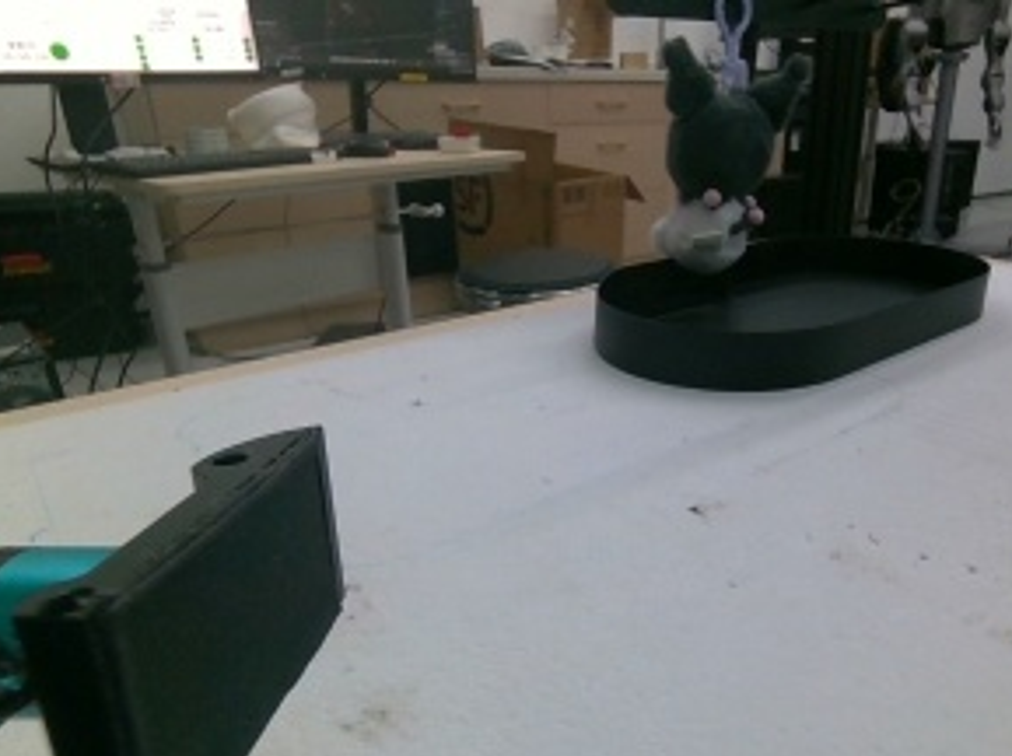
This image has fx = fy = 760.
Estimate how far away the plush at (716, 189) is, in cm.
44.3
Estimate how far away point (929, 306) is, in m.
0.426
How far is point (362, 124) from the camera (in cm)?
188.3
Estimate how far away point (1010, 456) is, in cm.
30.3
